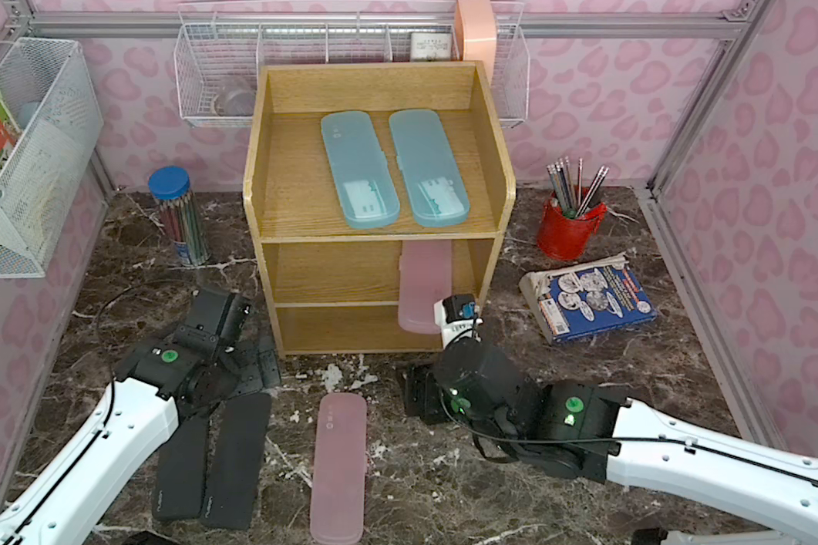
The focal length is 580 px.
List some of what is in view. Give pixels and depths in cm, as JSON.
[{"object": "inner black pencil case", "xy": [237, 452], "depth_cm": 86.8}, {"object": "white mesh side basket", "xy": [15, 227], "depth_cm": 74.0}, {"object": "blue-capped pencil tube", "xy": [170, 187], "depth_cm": 96.6}, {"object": "white wire back basket", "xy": [220, 49], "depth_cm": 98.5}, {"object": "pink box in basket", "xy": [477, 13], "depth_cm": 84.7}, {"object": "wooden three-tier shelf", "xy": [345, 166], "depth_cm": 79.9}]
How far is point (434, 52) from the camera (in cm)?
93.6
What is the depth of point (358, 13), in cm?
96.4
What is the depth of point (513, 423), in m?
0.54
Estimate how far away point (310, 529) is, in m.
0.80
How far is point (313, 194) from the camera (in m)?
0.78
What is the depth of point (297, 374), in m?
0.97
